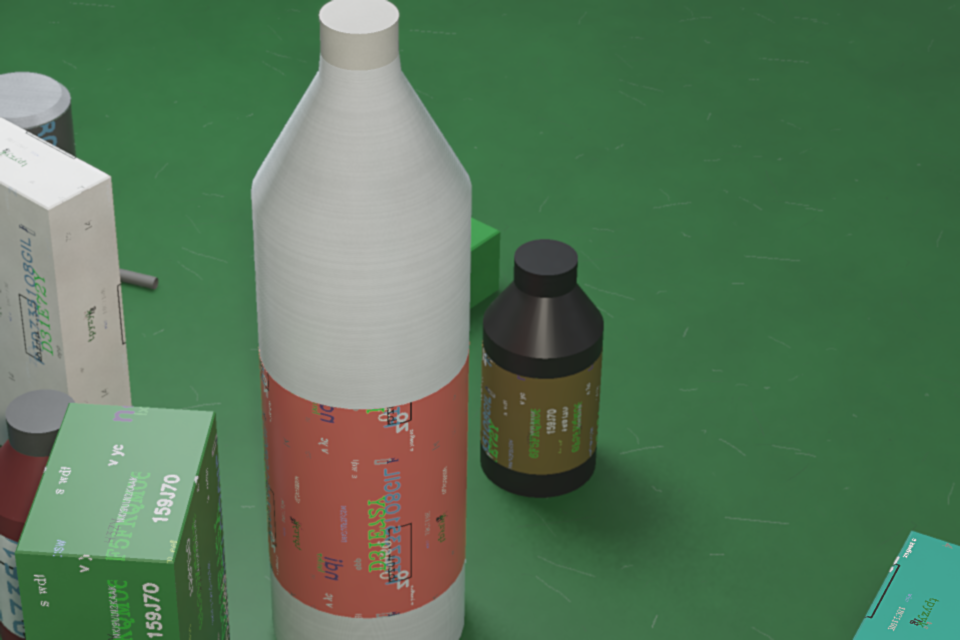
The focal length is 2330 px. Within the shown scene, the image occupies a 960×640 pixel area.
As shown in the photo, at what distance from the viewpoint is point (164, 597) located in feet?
2.850

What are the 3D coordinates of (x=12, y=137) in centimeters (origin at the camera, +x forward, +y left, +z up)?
(108.0, 21.7, 8.5)

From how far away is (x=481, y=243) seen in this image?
1.245 meters

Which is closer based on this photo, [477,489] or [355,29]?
[355,29]

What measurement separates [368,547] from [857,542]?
0.861 feet

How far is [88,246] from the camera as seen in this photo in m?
1.063

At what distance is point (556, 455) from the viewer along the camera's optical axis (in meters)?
1.121

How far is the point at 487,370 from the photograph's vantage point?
3.646 feet

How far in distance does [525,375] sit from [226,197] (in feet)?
1.052

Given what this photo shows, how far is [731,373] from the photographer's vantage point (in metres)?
1.220

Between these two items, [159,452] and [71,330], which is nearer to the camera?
[159,452]

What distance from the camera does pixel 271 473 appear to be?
99.1 cm

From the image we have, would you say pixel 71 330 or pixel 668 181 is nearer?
pixel 71 330

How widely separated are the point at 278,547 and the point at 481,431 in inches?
6.44

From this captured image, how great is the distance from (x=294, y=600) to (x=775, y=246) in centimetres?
42.2

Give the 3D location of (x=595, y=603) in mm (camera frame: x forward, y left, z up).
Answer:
(1076, -53, -131)

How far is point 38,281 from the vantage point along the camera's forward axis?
106.6cm
